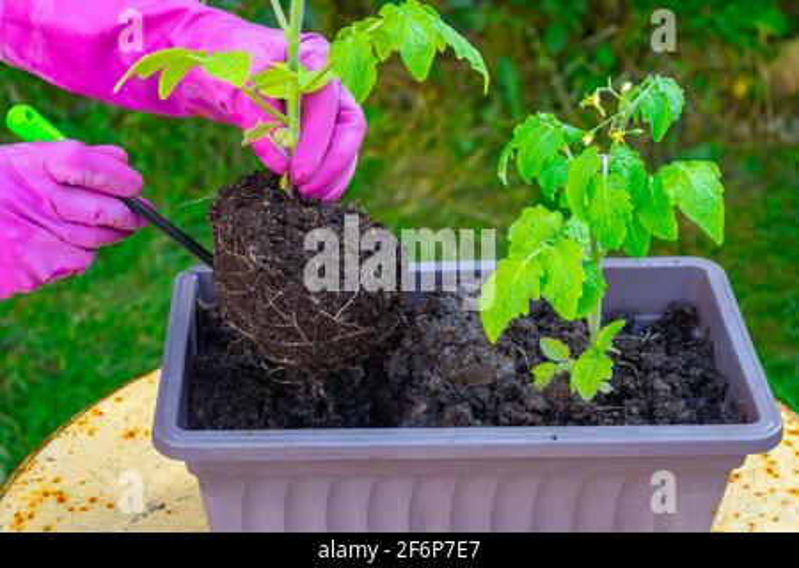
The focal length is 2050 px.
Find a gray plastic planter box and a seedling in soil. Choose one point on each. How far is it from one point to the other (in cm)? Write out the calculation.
Gray plastic planter box: pixel (480, 455), depth: about 129.1 cm
Seedling in soil: pixel (592, 219), depth: about 127.6 cm
Difference in the image plane: about 16.4 cm
Depth difference = 129.1 - 127.6 = 1.5 cm
Total distance = sqrt(difference in the image plane^2 + depth difference^2) = sqrt(16.4^2 + 1.5^2) = 16.5 cm
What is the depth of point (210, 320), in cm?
147.2
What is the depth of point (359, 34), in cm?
126.4
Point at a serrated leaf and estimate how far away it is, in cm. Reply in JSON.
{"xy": [645, 194], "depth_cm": 129.5}
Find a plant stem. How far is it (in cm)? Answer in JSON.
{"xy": [599, 261], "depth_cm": 136.1}
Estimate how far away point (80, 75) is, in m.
1.620
